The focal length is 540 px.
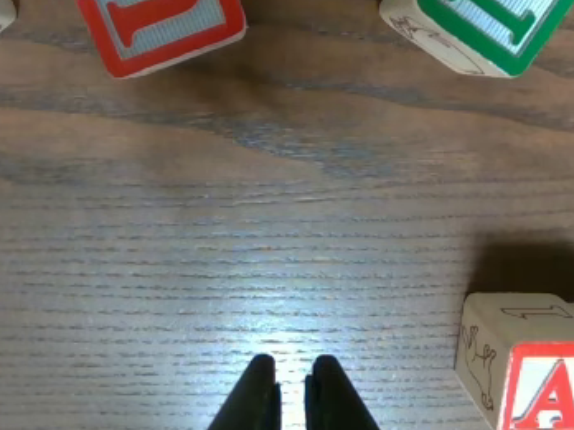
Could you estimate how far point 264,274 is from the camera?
0.155 meters

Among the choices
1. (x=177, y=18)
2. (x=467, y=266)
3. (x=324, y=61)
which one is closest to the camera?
(x=177, y=18)

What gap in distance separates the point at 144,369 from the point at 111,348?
1.2cm

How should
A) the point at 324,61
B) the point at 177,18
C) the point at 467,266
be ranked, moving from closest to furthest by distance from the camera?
1. the point at 177,18
2. the point at 324,61
3. the point at 467,266

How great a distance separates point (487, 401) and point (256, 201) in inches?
3.26

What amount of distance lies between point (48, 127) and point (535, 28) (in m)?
0.119

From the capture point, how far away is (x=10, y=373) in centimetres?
15.8

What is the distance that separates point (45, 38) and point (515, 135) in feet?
0.420

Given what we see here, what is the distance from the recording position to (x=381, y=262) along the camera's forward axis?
157 millimetres

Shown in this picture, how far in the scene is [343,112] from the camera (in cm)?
14.4

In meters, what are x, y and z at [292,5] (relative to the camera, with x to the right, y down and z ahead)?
(0.002, -0.053, 0.135)

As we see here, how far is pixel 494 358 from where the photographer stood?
0.467 ft

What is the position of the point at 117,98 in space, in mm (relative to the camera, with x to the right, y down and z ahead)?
(-44, -30, 138)

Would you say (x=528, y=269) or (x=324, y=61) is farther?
(x=528, y=269)

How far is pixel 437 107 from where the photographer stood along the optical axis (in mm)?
146

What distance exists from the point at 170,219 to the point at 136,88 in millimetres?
36

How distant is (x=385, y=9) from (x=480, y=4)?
0.089 ft

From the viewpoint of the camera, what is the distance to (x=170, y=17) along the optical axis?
0.105 m

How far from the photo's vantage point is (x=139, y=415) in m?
0.165

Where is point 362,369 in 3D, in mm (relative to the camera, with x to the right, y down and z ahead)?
(23, 48, 167)

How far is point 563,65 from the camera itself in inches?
5.71

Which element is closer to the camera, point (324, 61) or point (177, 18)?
point (177, 18)

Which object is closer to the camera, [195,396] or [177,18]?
[177,18]
